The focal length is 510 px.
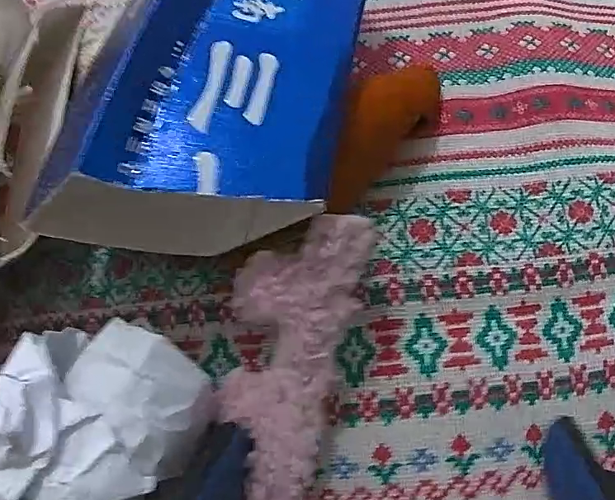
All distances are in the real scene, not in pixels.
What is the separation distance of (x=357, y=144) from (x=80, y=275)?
0.094m

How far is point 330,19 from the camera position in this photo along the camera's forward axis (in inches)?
5.04

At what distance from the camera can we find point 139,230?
0.384 ft

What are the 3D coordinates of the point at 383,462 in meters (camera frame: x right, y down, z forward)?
(0.017, 0.050, 0.112)

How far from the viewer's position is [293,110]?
0.115 meters

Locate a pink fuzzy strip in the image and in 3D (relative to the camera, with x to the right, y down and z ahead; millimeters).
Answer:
[286,417], at (-6, 39, 115)

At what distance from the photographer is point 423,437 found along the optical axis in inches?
4.43

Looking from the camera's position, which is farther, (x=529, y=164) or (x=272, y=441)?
(x=529, y=164)

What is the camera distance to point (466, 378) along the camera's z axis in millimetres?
115

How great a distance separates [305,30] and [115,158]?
5.9 centimetres

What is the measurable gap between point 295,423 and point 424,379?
33 millimetres

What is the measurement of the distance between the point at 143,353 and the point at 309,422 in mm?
42

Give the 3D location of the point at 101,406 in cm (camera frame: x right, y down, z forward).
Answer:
(-4.5, 3.1, 9.8)

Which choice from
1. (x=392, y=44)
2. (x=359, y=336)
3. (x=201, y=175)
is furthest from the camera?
(x=392, y=44)

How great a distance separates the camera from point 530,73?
0.145 metres

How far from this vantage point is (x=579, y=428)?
104mm

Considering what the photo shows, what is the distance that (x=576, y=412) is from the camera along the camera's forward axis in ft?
0.347

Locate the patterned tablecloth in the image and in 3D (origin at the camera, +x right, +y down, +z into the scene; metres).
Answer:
(574, 269), at (0.069, 0.004, 0.119)

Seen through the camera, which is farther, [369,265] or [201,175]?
[369,265]

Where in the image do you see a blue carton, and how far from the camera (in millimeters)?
(228, 87), 114 millimeters
